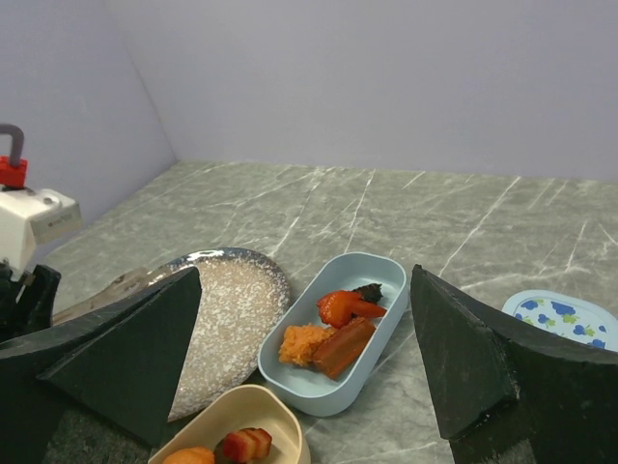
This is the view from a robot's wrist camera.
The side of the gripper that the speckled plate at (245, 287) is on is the left.
